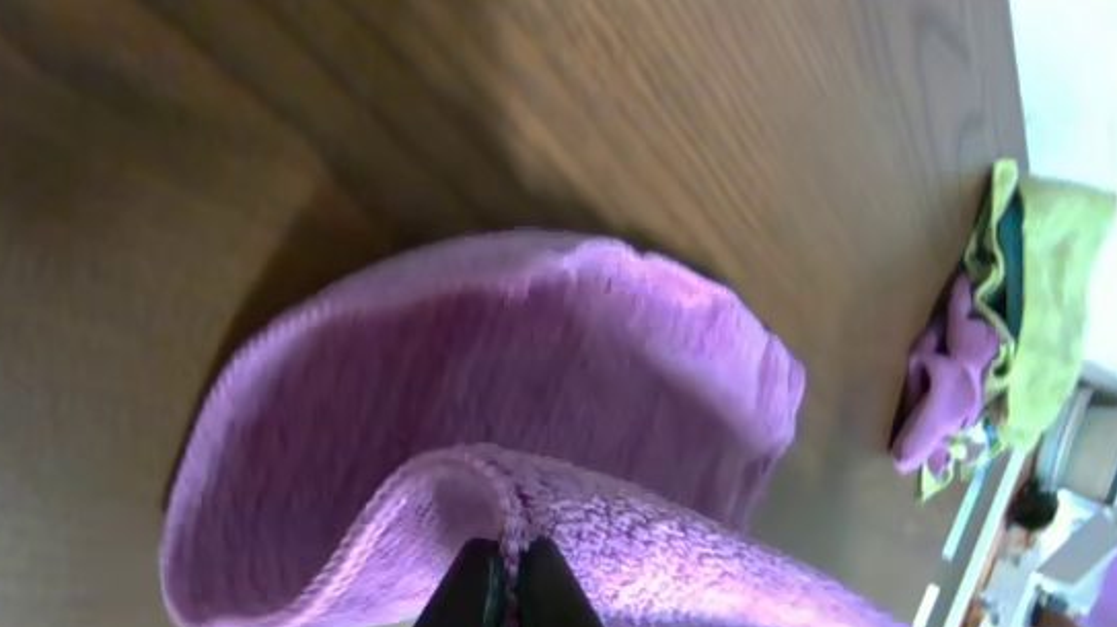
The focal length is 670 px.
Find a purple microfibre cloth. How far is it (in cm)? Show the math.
Pixel: (957, 346)
Endpoints: (922, 462), (972, 291)
Size in the image = √((972 - 922)² + (462 - 291)²) = 178 px
Physical size ≈ 13.7 cm
Distance = focal length · physical size / size in the image = 670 · 13.7 / 178 = 51.6 cm
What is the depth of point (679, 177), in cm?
24.6
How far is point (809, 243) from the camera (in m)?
0.334
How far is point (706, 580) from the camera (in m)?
0.155
